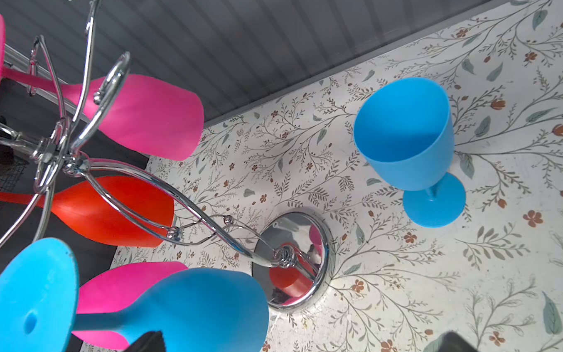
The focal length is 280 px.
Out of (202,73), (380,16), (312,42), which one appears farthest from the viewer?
(202,73)

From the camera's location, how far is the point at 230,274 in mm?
249

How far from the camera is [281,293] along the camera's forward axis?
1.328 feet

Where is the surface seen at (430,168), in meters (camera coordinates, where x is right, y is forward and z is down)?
(0.130, 0.234, -0.005)

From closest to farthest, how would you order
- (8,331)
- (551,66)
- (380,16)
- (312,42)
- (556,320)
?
(8,331), (556,320), (551,66), (380,16), (312,42)

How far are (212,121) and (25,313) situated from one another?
678 millimetres

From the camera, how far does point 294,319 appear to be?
0.40 m

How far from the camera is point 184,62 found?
26.35 inches

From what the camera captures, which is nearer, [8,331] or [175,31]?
[8,331]

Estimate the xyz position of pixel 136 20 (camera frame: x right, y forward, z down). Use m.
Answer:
(-0.287, 0.593, -0.289)

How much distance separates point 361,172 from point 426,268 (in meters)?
0.16

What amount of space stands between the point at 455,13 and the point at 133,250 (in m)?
0.85

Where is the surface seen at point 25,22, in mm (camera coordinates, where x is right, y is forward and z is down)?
(-534, 639, -301)

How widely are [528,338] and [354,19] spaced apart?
506mm

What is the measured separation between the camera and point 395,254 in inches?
13.77

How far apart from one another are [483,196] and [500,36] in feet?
0.78

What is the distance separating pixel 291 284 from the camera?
0.40 metres

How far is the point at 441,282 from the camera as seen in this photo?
0.31 m

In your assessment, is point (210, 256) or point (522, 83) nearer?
point (522, 83)

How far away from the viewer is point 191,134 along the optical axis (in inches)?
12.97

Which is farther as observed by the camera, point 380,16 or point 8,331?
point 380,16

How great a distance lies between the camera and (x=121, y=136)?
0.30 metres

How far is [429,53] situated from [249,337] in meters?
0.47
